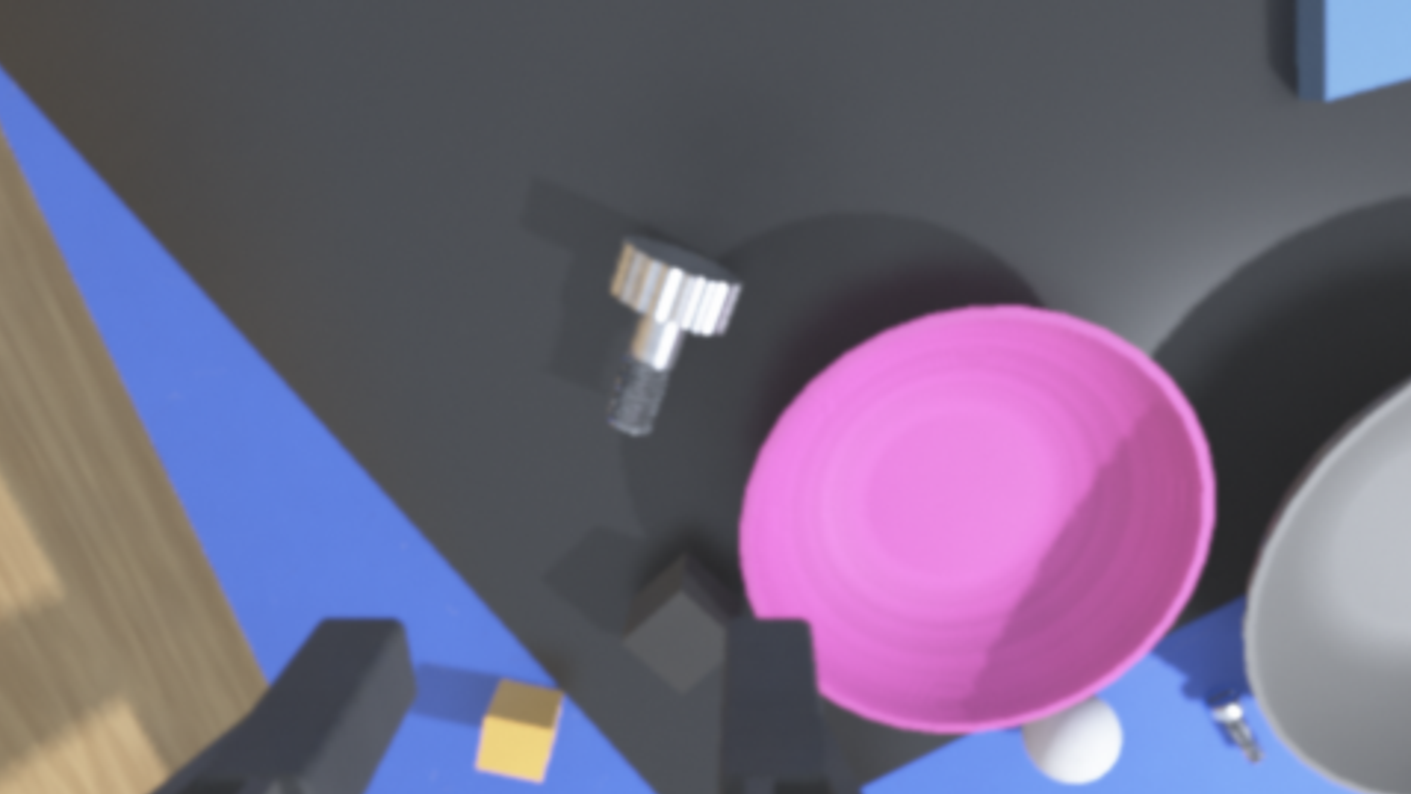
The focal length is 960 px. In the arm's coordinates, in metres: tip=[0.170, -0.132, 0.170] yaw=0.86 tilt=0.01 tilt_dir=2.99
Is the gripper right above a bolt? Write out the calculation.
Bolt: at (665, 305)
Going straight down, the gripper lands at: (683, 304)
Gap right in the image ≈ -0.005 m
Gap up in the image ≈ 0.000 m
Image right, in the arm's axes = (cos(yaw), sin(yaw)) = (cos(0.86), sin(0.86)) = (0.652, 0.758)
Image up, in the arm's axes = (-sin(yaw), cos(yaw)) = (-0.758, 0.652)
Move = gap right × image right + gap up × image up = -0.005 × (0.652, 0.758) + 0.000 × (-0.758, 0.652) = (-0.003, -0.004) m
Goal = tip + move = (0.170, -0.132) + (-0.003, -0.004) = (0.167, -0.136) m
Length of the move = √((-0.003)² + (-0.004)²) = 0.005 m
Lined up (within 0.02 m)? 0.005 < 0.02, so yes
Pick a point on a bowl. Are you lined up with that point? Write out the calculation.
Bowl: at (981, 518)
Going straight down, the gripper lands at: (683, 304)
Gap right in the image ≈ 0.105 m
Gap up in the image ≈ -0.084 m
Image right, in the arm's axes = (cos(yaw), sin(yaw)) = (cos(0.86), sin(0.86)) = (0.652, 0.758)
Image up, in the arm's axes = (-sin(yaw), cos(yaw)) = (-0.758, 0.652)
Move = gap right × image right + gap up × image up = 0.105 × (0.652, 0.758) + (-0.084) × (-0.758, 0.652) = (0.132, 0.025) m
Goal = tip + move = (0.170, -0.132) + (0.132, 0.025) = (0.302, -0.107) m
Length of the move = √(0.132² + 0.025²) = 0.134 m
Lined up (within 0.02 m)? 0.134 ≥ 0.02, so no
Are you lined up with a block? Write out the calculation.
Block: at (521, 730)
Going straight down, the gripper lands at: (683, 304)
Gap right in the image ≈ -0.067 m
Gap up in the image ≈ -0.164 m
Image right, in the arm's axes = (cos(yaw), sin(yaw)) = (cos(0.86), sin(0.86)) = (0.652, 0.758)
Image up, in the arm's axes = (-sin(yaw), cos(yaw)) = (-0.758, 0.652)
Move = gap right × image right + gap up × image up = -0.067 × (0.652, 0.758) + (-0.164) × (-0.758, 0.652) = (0.081, -0.158) m
Goal = tip + move = (0.170, -0.132) + (0.081, -0.158) = (0.251, -0.290) m
Length of the move = √(0.081² + (-0.158)²) = 0.178 m
Lined up (within 0.02 m)? 0.178 ≥ 0.02, so no
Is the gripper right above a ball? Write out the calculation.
Ball: at (1073, 739)
Going straight down, the gripper lands at: (683, 304)
Gap right in the image ≈ 0.141 m
Gap up in the image ≈ -0.161 m
Image right, in the arm's axes = (cos(yaw), sin(yaw)) = (cos(0.86), sin(0.86)) = (0.652, 0.758)
Image up, in the arm's axes = (-sin(yaw), cos(yaw)) = (-0.758, 0.652)
Move = gap right × image right + gap up × image up = 0.141 × (0.652, 0.758) + (-0.161) × (-0.758, 0.652) = (0.214, 0.002) m
Goal = tip + move = (0.170, -0.132) + (0.214, 0.002) = (0.384, -0.130) m
Length of the move = √(0.214² + 0.002²) = 0.214 m
Lined up (within 0.02 m)? 0.214 ≥ 0.02, so no
